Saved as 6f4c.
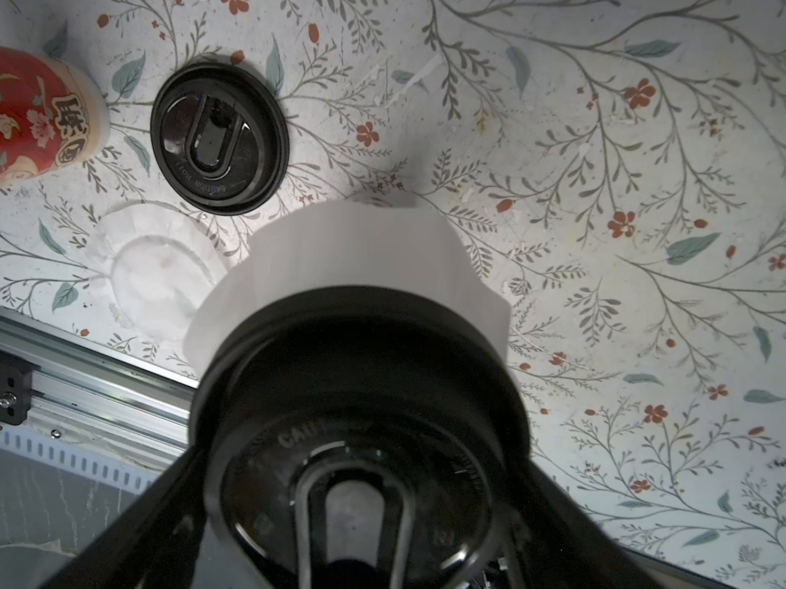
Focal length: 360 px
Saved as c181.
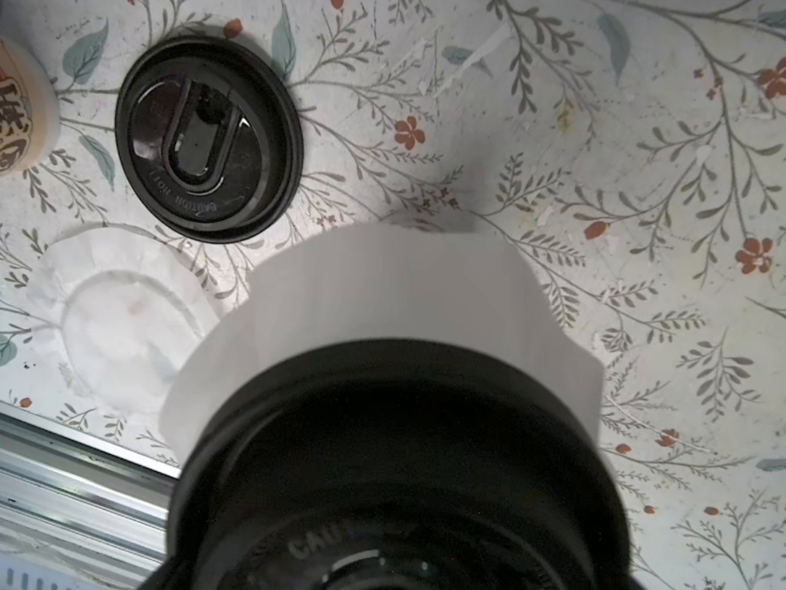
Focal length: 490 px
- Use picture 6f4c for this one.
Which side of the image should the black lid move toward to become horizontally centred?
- Right.
